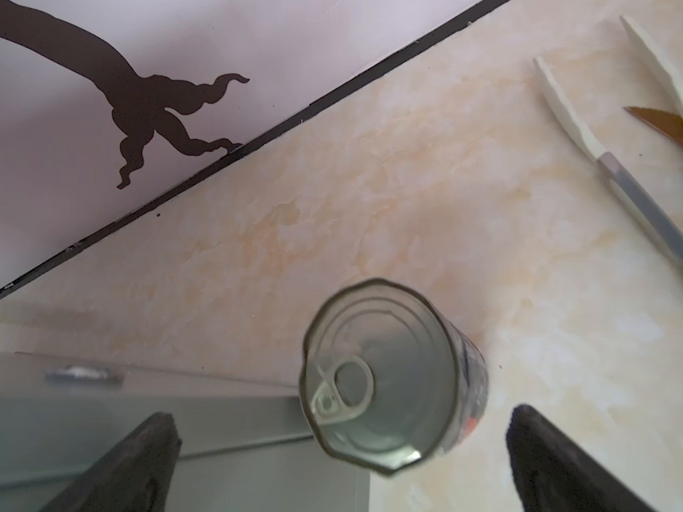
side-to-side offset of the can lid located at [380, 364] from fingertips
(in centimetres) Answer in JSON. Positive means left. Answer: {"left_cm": -1.8}
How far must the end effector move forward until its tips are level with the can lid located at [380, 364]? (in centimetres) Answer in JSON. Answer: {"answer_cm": 4.6}
